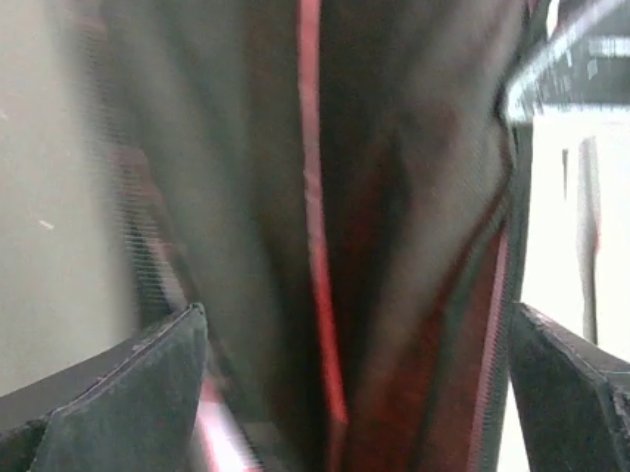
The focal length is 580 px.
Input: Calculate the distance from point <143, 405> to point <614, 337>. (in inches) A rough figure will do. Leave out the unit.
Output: 19
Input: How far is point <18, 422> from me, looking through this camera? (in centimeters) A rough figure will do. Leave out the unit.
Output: 8
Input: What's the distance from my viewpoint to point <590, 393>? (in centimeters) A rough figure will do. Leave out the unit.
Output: 9
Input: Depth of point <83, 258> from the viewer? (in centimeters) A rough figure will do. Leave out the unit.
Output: 39
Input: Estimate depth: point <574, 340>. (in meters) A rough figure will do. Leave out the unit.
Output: 0.11
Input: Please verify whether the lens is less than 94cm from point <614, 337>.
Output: yep
